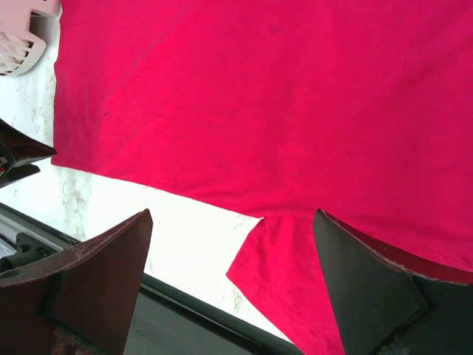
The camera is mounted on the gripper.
Which way, and how far, should the hand shift sideways to be centered on the cloth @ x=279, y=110, in inches? Round it. Format: JSON Count right as positive. -> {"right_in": 2}
What's the remaining forward stroke to the cloth, in inches? Round it. Format: JSON -> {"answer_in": 7}
